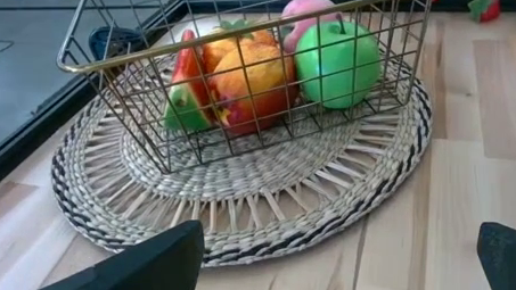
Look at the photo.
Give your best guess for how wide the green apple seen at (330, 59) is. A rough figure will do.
3 inches

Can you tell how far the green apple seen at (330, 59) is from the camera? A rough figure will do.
13 inches

